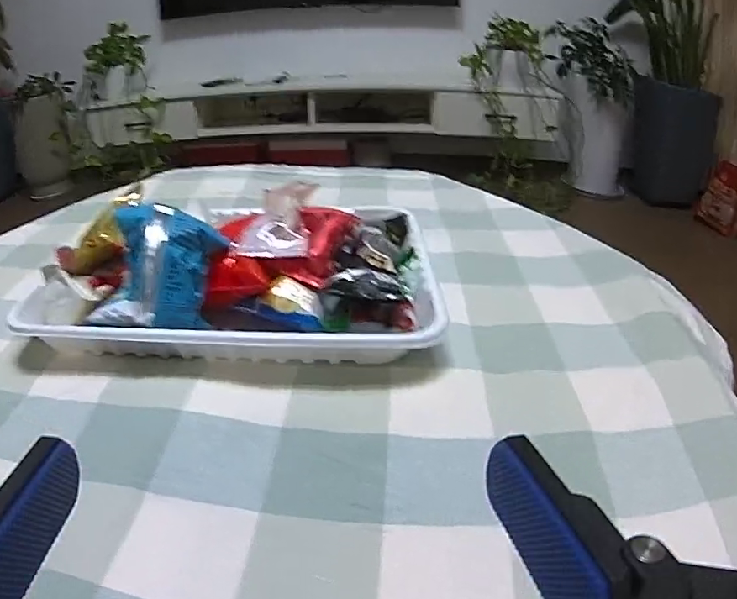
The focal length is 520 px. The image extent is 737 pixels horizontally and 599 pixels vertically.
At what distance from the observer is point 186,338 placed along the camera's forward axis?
0.264m

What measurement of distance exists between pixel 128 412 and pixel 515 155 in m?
1.932

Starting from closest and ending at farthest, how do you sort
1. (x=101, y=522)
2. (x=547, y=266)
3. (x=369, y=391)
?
(x=101, y=522) → (x=369, y=391) → (x=547, y=266)

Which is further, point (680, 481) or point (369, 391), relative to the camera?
point (369, 391)

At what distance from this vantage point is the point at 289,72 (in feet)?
6.822

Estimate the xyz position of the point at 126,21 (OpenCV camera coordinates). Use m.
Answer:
(-1.035, -1.262, 1.875)

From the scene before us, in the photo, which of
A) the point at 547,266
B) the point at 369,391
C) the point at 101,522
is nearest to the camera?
the point at 101,522

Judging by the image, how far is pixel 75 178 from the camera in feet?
6.942

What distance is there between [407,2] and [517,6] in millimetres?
483

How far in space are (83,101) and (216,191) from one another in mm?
1971

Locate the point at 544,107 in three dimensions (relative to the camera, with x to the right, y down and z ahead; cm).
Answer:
(71.7, -74.0, 184.8)

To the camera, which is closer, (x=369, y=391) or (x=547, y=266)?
(x=369, y=391)

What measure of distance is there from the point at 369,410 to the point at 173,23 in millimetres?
2246

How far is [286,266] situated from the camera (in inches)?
12.65

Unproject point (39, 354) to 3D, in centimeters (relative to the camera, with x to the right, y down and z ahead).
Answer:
(-21.0, 3.7, 28.3)

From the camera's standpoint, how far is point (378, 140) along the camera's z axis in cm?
210.0

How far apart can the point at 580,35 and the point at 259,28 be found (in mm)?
1374

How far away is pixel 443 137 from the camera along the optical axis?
82.39 inches

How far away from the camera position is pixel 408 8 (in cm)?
193.4

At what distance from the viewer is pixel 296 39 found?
2.001 m

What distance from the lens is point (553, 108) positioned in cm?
186.0

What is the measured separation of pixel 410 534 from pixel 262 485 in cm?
6.8
